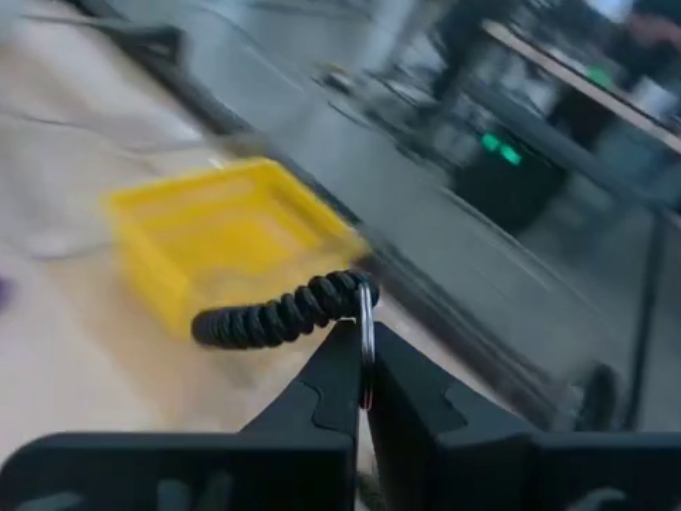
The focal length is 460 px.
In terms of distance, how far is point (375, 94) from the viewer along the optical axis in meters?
3.20

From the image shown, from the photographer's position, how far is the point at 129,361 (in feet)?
0.84

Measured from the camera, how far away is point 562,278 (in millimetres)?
2210

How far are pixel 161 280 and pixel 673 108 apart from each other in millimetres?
2857

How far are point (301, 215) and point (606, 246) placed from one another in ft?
9.18

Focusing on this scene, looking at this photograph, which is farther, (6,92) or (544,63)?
(544,63)

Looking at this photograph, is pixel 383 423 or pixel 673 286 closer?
pixel 383 423

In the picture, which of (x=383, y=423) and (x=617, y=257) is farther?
(x=617, y=257)

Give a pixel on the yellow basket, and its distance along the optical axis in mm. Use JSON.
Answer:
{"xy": [230, 236], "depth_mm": 364}

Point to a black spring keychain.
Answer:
(280, 314)

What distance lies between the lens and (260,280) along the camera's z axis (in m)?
0.34

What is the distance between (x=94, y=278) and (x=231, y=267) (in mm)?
95

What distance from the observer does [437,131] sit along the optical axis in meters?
2.99

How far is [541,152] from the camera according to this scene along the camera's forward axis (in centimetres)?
242.0

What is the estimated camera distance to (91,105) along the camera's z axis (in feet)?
1.36

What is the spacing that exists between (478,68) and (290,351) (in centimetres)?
293.0

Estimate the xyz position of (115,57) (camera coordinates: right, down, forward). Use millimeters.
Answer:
(-252, -221, 501)

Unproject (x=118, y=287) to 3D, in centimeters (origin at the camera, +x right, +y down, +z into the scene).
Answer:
(-14.3, 2.1, 28.8)

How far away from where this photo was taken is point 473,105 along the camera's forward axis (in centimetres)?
279.0
